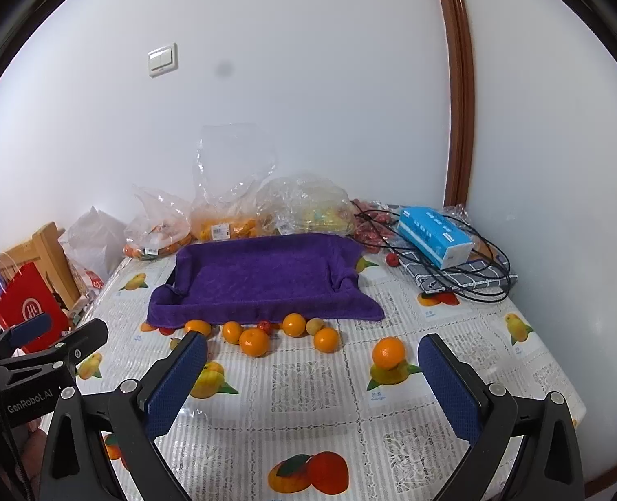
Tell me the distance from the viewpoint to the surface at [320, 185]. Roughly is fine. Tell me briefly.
Roughly 417 mm.
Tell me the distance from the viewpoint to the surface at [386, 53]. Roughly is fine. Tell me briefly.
Roughly 481 mm.
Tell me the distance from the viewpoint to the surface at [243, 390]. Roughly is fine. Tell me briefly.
Roughly 271 mm.
